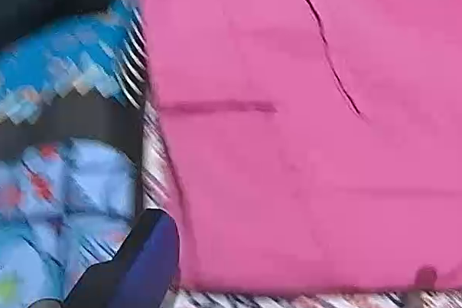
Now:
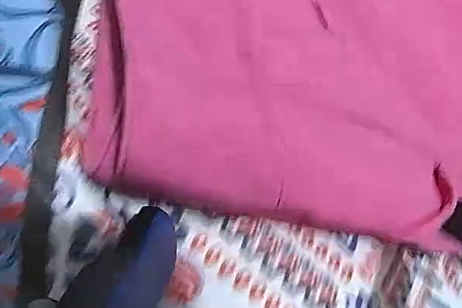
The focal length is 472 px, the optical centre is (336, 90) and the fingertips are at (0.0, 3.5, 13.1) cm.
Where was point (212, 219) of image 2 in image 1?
[279, 301]
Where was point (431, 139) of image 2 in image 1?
out of view
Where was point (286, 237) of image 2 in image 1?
[342, 305]
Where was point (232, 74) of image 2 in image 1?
[278, 183]
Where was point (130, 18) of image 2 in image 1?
[183, 160]
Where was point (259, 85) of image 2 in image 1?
[302, 185]
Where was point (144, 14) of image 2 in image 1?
[194, 154]
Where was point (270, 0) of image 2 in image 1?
[302, 106]
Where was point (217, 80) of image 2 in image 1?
[265, 191]
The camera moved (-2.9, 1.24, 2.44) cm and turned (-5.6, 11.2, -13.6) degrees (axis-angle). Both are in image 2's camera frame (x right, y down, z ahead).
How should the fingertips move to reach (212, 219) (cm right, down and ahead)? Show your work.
Match in image 1: (279, 301)
Lens distortion: large, but it has little effect on this depth
Corrected for the turn = (279, 301) rotated by (5.6, -11.2, 13.6) degrees = (142, 227)
Shift in x = 142 - 212 = -70 px
Pixels from centre = 142 - 336 = -194 px
Depth = (focal length × move right - pixels from centre × move ahead) / shift = (472 × (-2.9) - (-194) × 2.44) / (-70) = (-1368.8 - (-473.36)) / (-70) = -895.44 / (-70) = 12.8 cm
Right of the camera ≈ -3.6 cm
Down from the camera ≈ 3.7 cm
Offset = (right, down, depth) - fingertips = (-3.6, 3.7, 12.8) - (0.0, 3.5, 13.1) = (-3.6, 0.2, -0.3) cm
Would the fingertips close on that exact spot? maybe
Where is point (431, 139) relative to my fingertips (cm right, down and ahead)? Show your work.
Match in image 1: out of view, so can't triangulate
Depth by eye ≈ 22.3 cm
Right of the camera = (x - centre x) × depth / focal length = (431 - 336) × 22.3 / 472 = 4.5 cm
Down from the camera = (y - centre y) × depth / focal length = (139 - 90) × 22.3 / 472 = 2.3 cm
Offset = (right, down, depth) - fingertips = (4.5, 2.3, 22.3) - (0.0, 3.5, 13.1) = (4.5, -1.2, 9.2) cm
Would the fingertips close on that exact spot? no
